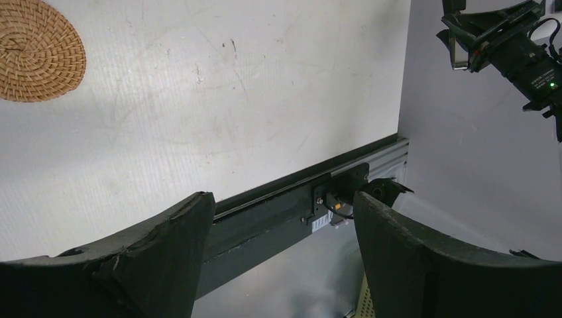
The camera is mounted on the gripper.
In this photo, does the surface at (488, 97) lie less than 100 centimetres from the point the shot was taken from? Yes.
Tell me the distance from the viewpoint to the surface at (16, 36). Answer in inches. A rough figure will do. That's 10 inches.
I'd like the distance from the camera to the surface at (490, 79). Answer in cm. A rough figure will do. The camera is 65 centimetres from the surface at (490, 79).
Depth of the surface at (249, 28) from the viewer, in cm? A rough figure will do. About 42 centimetres.
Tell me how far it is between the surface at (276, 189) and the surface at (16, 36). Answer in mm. It's about 402 millimetres.
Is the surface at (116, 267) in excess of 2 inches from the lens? Yes.
